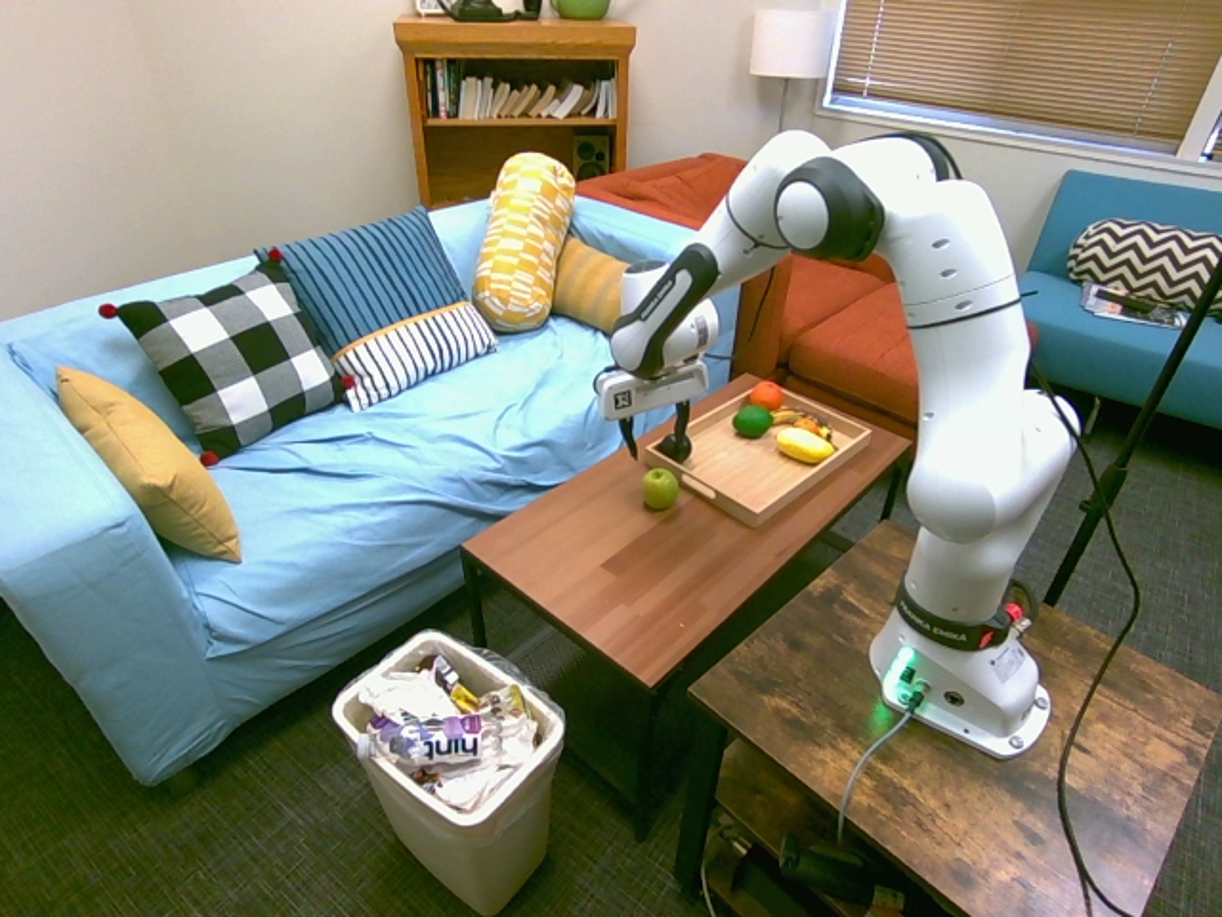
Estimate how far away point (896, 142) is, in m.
0.808
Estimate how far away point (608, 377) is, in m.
1.277
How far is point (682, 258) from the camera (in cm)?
99.3
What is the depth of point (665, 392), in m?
1.317
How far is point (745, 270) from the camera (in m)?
0.979
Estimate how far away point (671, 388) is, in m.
1.318
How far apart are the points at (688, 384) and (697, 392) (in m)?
0.027
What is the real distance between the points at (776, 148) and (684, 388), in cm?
51.4
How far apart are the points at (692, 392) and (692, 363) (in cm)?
6.0
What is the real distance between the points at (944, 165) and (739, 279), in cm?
27.0
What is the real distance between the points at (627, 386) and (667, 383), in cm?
7.6
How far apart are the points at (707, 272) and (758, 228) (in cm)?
8.6
